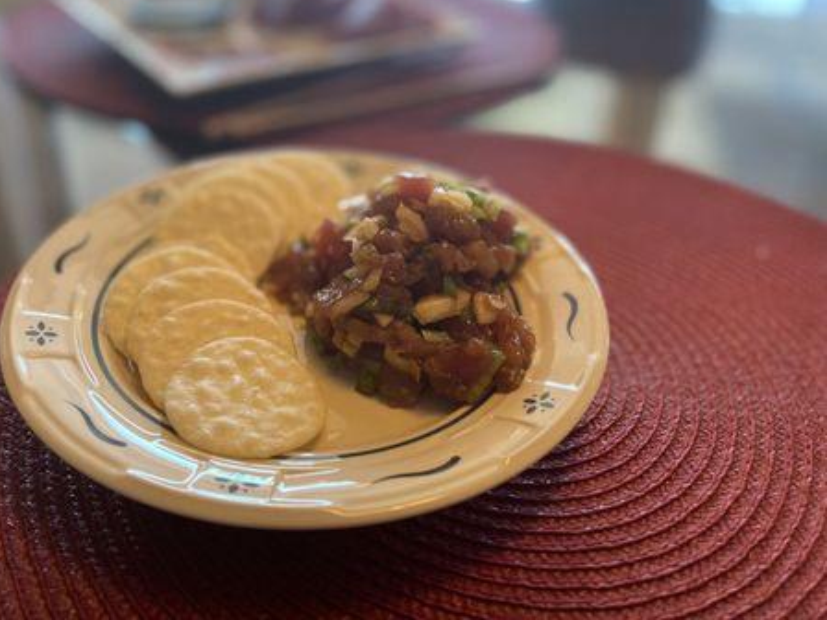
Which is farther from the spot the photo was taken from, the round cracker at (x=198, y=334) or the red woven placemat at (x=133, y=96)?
the red woven placemat
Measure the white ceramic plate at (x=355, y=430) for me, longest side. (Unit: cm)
19.9 cm
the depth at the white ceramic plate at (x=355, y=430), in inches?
19.0 in
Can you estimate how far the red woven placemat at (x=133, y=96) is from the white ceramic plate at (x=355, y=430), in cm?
34.7 cm
